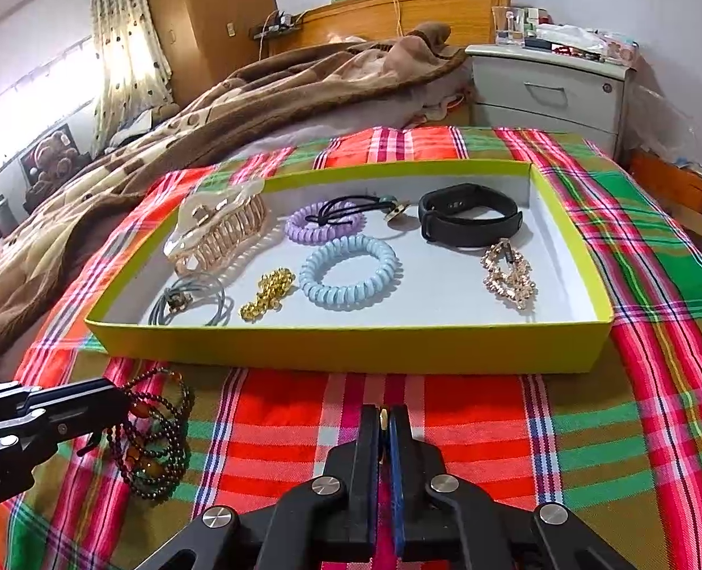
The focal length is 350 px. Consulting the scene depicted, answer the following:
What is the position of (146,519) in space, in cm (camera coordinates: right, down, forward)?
(-9.5, 9.9, 10.9)

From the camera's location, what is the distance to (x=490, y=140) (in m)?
0.316

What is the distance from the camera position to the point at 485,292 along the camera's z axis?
6.53 inches

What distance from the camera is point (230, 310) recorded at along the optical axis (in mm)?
193

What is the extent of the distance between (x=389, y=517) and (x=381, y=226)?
174mm

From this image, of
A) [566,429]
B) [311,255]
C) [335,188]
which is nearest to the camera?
[566,429]

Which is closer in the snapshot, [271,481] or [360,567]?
[360,567]

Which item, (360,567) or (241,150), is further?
(241,150)

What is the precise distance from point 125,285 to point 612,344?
0.966 ft

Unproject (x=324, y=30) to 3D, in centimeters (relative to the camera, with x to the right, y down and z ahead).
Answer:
(-16.2, -130.0, 142.2)

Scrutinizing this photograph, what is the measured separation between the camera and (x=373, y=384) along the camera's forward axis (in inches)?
5.65

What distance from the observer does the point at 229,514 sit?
0.061 meters

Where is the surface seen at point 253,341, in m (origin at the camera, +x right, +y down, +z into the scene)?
(-0.041, 0.023, 0.141)

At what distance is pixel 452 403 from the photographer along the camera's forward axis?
130mm

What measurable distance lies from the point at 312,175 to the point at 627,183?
0.272 meters

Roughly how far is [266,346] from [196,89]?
228.7cm

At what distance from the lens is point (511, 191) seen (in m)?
0.220

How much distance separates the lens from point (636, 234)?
180 mm

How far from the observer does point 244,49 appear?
5.378 feet

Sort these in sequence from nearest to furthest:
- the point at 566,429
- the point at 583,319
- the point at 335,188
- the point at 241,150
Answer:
the point at 566,429 → the point at 583,319 → the point at 335,188 → the point at 241,150

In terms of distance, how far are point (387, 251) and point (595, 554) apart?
0.557ft

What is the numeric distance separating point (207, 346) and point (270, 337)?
3.8cm

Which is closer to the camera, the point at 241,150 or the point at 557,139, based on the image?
the point at 557,139
